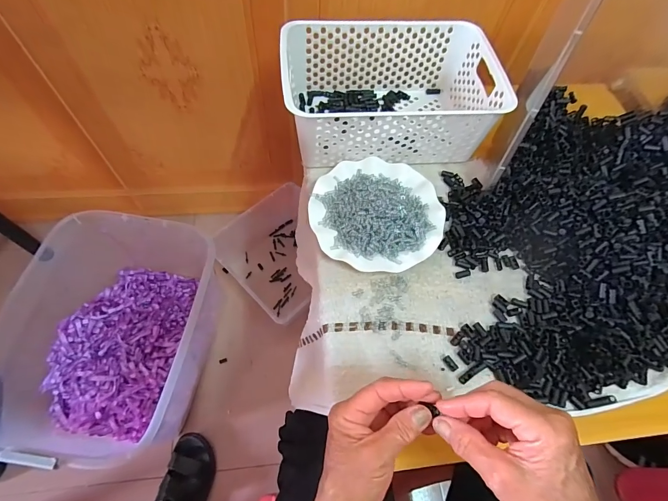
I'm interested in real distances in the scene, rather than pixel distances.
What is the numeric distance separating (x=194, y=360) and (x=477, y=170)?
731 millimetres

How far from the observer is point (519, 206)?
18.65 inches

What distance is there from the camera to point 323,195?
0.493 meters

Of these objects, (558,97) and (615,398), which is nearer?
(615,398)

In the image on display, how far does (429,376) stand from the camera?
39.9 cm

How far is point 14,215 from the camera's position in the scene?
90.3cm

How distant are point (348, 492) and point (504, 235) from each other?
0.372 meters

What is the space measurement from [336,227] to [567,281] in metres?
0.310

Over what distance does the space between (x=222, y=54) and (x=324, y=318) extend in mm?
525

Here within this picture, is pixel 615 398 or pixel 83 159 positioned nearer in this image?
pixel 615 398

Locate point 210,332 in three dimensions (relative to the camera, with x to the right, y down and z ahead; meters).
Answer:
(-0.315, 0.211, 0.869)

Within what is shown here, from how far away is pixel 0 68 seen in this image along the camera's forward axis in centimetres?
61.0

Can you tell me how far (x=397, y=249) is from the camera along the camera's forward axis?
17.94 inches

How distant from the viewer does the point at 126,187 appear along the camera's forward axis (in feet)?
3.075

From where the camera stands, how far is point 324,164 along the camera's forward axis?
52.4 cm

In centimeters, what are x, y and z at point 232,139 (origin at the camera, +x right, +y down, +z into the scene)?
(-23.7, -25.9, 81.2)

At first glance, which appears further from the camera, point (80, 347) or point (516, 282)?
point (80, 347)

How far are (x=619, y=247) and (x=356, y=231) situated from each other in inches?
12.93

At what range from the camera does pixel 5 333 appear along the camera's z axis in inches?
30.99

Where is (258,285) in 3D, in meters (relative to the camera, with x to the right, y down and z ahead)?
(-0.212, 0.101, 0.963)

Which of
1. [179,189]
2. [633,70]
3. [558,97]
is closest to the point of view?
[558,97]

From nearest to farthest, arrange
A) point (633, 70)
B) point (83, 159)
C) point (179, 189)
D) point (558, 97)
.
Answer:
point (558, 97) < point (633, 70) < point (83, 159) < point (179, 189)

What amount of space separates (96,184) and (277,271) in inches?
20.74
